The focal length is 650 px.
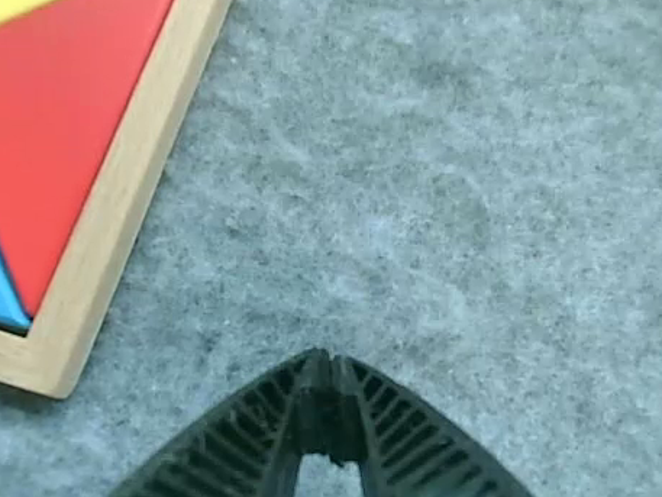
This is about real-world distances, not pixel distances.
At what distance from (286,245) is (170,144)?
0.036 metres

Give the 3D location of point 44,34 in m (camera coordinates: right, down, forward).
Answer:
(-0.067, -0.050, 0.158)

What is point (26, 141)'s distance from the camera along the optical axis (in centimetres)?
15.2

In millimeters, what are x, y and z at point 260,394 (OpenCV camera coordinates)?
(-12, 25, 113)

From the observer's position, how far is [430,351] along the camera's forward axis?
14.7cm

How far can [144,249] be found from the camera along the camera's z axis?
0.155 metres

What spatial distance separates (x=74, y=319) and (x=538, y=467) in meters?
0.105

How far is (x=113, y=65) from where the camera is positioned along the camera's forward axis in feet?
0.511

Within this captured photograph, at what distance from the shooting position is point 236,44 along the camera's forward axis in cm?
16.6

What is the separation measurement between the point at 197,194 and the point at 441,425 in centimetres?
8.5

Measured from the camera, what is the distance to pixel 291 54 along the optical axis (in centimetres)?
16.5

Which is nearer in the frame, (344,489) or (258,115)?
(344,489)

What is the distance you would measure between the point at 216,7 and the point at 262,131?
0.105ft

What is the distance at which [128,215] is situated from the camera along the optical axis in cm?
14.9

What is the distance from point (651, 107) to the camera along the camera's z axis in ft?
0.517

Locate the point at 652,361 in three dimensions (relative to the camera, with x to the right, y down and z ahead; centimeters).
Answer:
(7.3, 2.6, 14.4)

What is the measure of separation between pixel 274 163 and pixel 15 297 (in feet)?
0.208

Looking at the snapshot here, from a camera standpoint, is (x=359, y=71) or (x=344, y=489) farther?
(x=359, y=71)

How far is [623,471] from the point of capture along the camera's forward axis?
13.9 cm

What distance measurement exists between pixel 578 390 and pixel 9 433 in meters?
0.124
